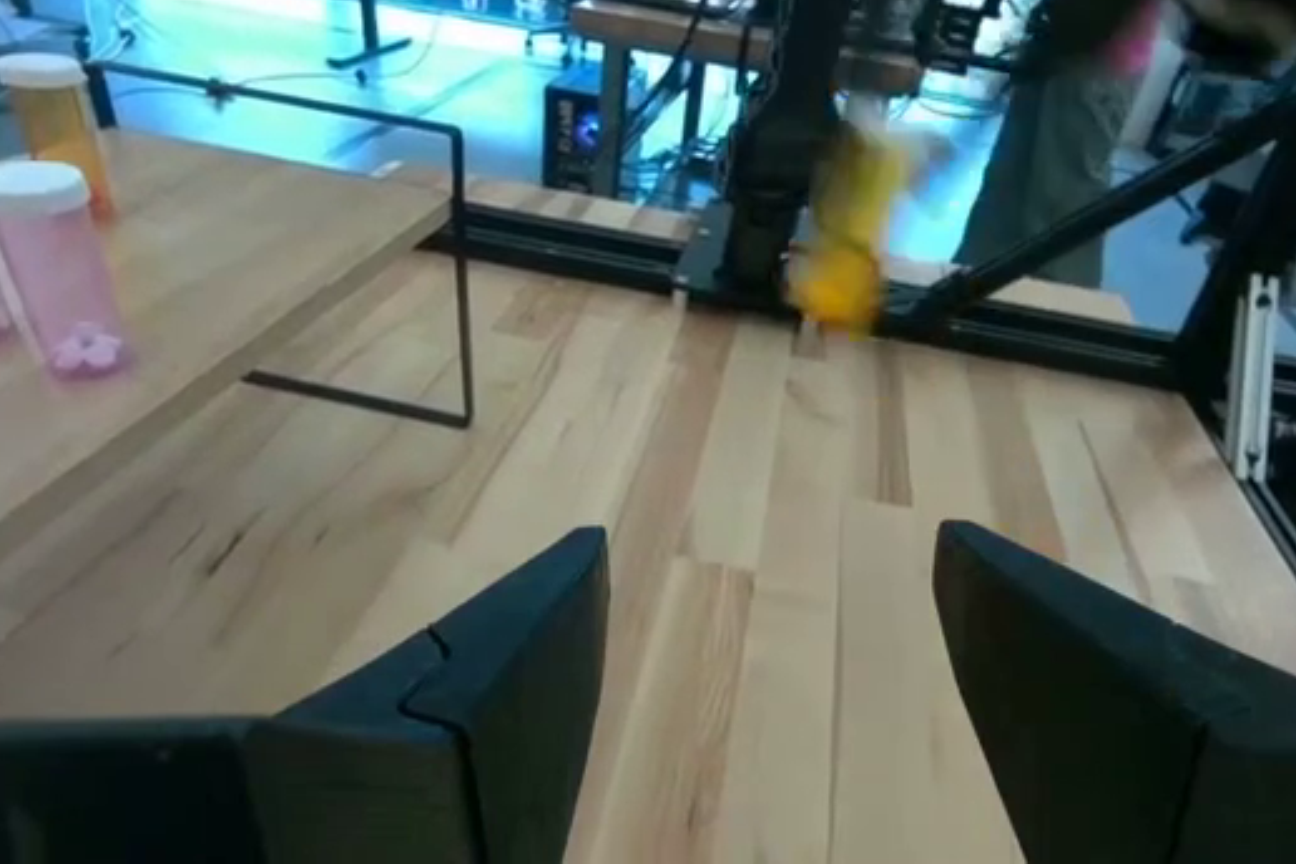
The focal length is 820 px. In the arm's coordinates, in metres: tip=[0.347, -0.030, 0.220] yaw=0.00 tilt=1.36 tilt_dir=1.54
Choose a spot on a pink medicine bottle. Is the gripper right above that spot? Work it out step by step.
Pink medicine bottle: pixel (31, 194)
Going straight down, the gripper lands: below the picture
Gap right in the picture ≈ -0.194 m
Gap up in the picture ≈ 0.138 m
Picture right, in the arm's axes = (cos(yaw), sin(yaw)) = (cos(0.00), sin(0.00)) = (1.000, 0.000)
Picture up, in the arm's axes = (-sin(yaw), cos(yaw)) = (0.000, 1.000)
Move = gap right × picture right + gap up × picture up = -0.194 × (1.000, 0.000) + 0.138 × (0.000, 1.000) = (-0.194, 0.138) m
Target = tip + move = (0.347, -0.030) + (-0.194, 0.138) = (0.153, 0.108) m
Distance to move = √((-0.194)² + 0.138²) = 0.238 m
Lined up (within 0.02 m)? 0.238 ≥ 0.02, so no
